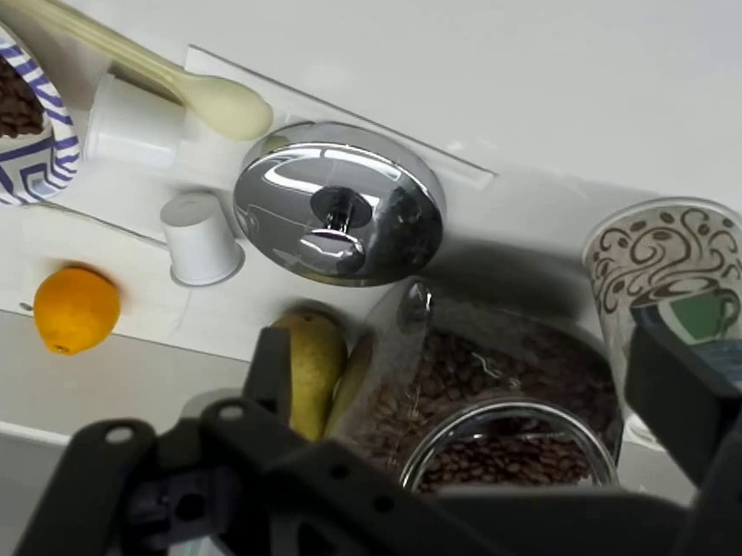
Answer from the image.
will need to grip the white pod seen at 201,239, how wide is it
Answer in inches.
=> 1.7 in
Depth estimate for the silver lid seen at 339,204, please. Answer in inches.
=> 14.3 in
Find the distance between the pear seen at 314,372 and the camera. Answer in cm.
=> 45.3 cm
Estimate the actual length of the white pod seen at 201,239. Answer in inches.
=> 2.5 in
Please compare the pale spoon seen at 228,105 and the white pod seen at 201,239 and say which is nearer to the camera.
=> The pale spoon
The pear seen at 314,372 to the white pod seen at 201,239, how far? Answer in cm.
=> 13.1 cm
